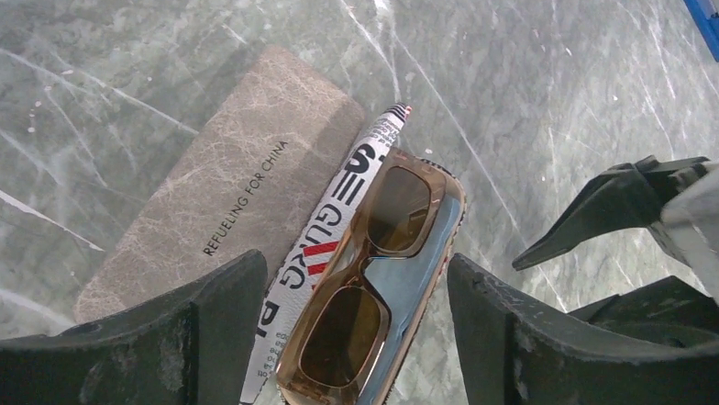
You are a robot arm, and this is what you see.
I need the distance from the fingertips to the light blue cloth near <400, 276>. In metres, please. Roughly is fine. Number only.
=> 0.08
